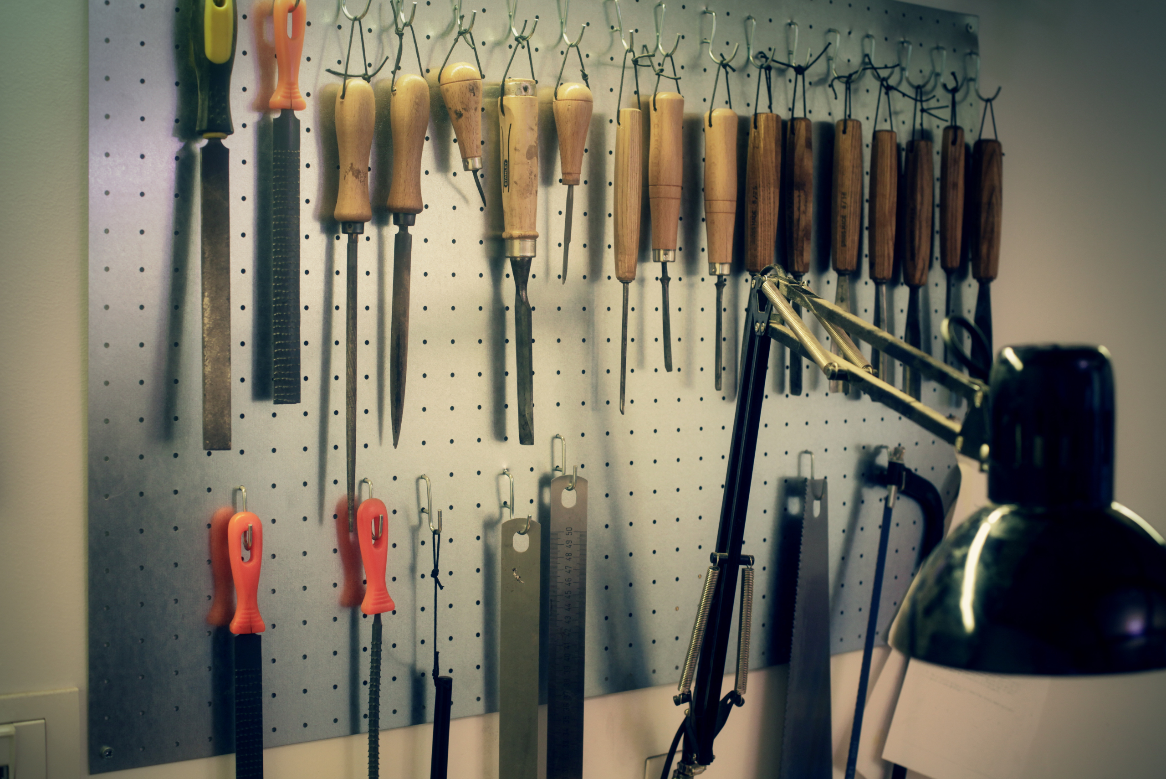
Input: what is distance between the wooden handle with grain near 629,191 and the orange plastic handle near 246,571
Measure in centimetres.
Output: 41.6
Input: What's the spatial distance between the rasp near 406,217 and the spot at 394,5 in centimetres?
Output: 15.9
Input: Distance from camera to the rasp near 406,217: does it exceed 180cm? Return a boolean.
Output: false
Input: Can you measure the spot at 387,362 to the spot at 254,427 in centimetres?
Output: 11.0
